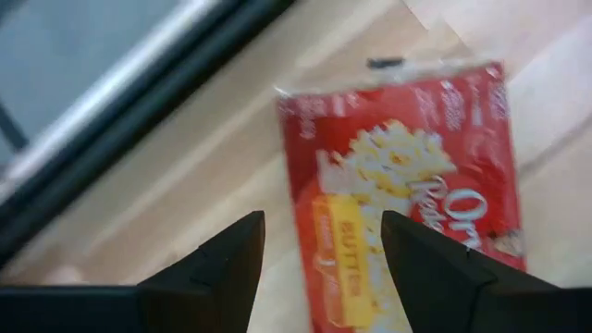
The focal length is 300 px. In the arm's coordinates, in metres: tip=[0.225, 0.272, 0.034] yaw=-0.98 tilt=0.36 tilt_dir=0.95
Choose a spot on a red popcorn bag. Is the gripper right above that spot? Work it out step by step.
Red popcorn bag: pixel (398, 143)
Going straight down, the gripper lands at: (329, 208)
Offset right in the image ≈ 0.030 m
Offset up in the image ≈ 0.030 m
Image right, in the arm's axes = (cos(yaw), sin(yaw)) = (cos(-0.98), sin(-0.98)) = (0.557, -0.830)
Image up, in the arm's axes = (-sin(yaw), cos(yaw)) = (0.830, 0.557)
Move = offset right · image right + offset up · image up = 0.030 · (0.557, -0.830) + 0.030 · (0.830, 0.557) = (0.042, -0.008) m
Target = tip + move = (0.225, 0.272) + (0.042, -0.008) = (0.267, 0.264) m
Distance to move = √(0.042² + (-0.008)²) = 0.043 m
Lined up (within 0.02 m)? 0.043 ≥ 0.02, so no
